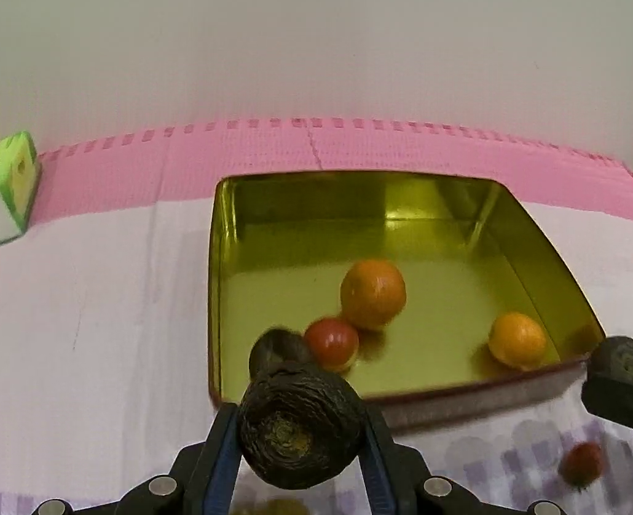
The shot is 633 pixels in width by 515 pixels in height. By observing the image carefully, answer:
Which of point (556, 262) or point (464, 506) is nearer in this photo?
point (464, 506)

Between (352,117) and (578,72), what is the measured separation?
377mm

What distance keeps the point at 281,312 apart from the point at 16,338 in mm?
197

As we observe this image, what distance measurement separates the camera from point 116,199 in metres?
0.321

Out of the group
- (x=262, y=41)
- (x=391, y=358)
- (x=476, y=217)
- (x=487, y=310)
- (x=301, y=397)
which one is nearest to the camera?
(x=301, y=397)

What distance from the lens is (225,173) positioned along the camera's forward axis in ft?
1.169

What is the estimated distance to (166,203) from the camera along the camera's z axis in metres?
0.317

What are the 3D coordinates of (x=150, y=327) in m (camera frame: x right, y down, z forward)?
(-0.107, 0.042, 0.224)

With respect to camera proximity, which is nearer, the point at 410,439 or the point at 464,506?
the point at 464,506

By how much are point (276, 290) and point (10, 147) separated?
32.7 centimetres

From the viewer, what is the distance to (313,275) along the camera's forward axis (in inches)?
10.51

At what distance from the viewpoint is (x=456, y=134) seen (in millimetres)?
466

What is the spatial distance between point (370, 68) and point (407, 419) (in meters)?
0.399

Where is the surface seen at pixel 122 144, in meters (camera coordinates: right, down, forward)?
(-0.226, -0.142, 0.396)

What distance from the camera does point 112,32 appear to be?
330 mm

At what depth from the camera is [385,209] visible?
0.310 meters

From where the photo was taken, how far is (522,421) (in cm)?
19.5
